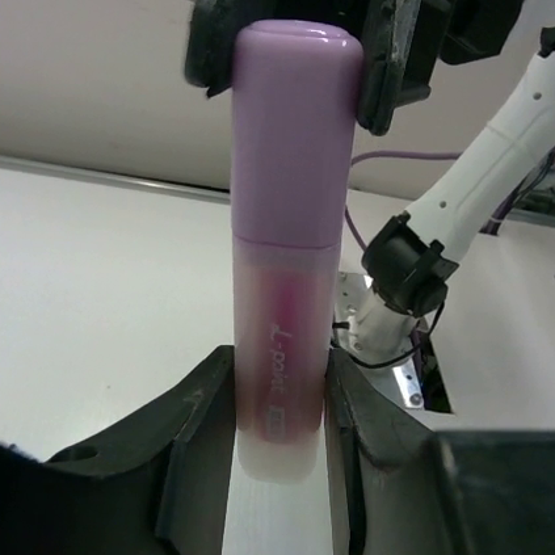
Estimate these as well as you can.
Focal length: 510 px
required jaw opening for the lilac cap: 2 centimeters
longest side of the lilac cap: 4 centimeters
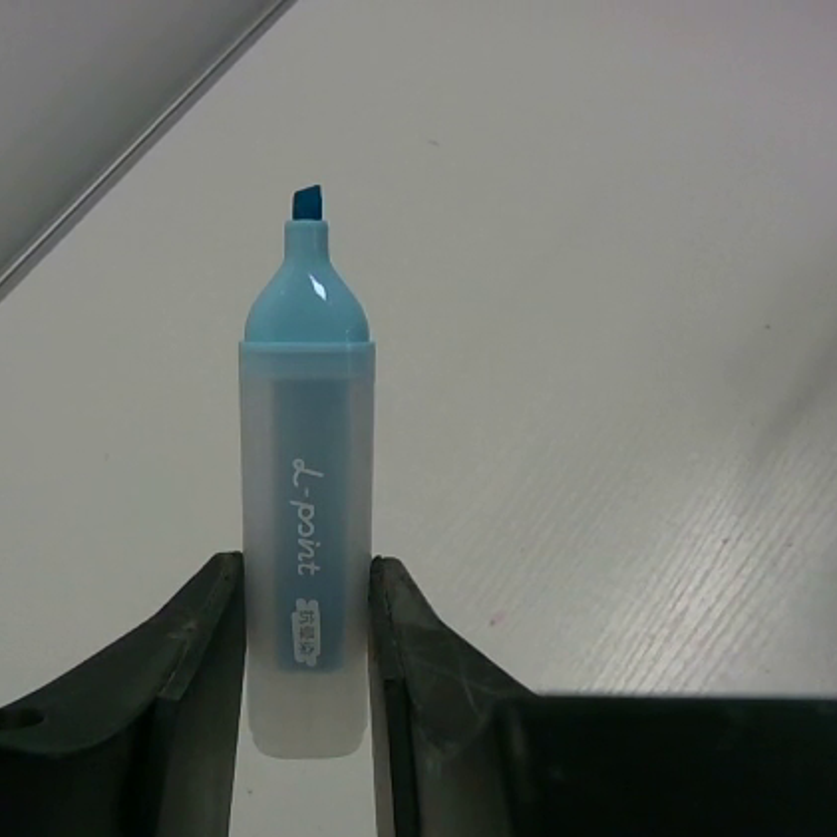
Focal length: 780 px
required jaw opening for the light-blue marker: 2 centimeters
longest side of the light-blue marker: 10 centimeters
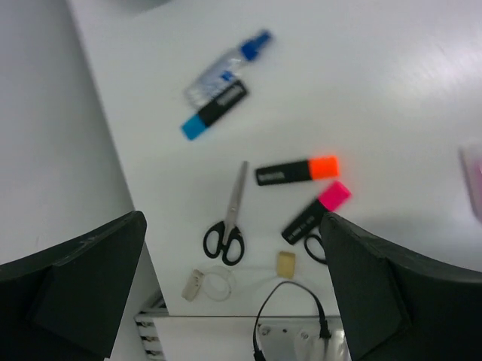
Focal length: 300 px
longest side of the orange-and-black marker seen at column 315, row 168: 10 centimeters
